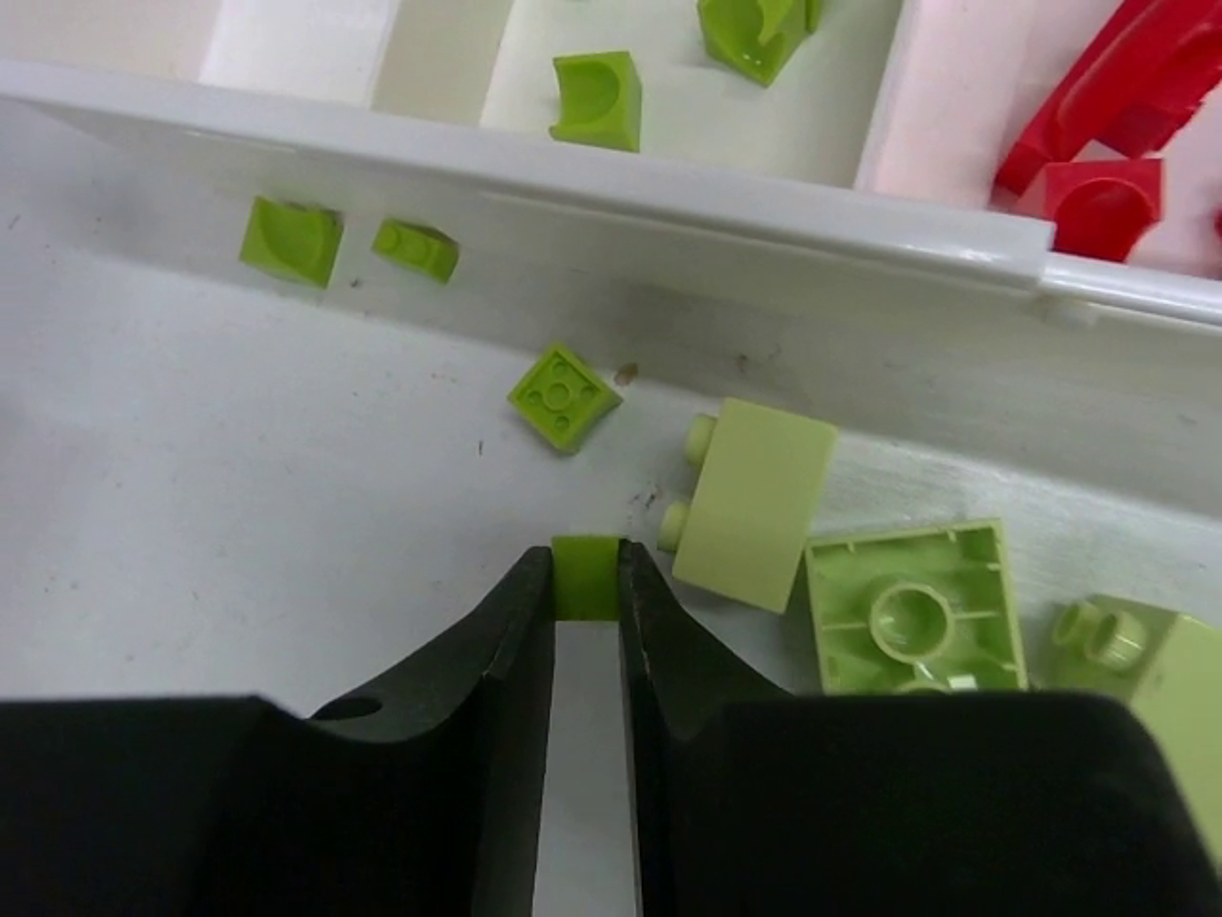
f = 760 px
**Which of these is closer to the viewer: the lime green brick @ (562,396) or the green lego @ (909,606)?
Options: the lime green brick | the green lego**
the green lego

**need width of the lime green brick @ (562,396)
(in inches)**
0.7 in

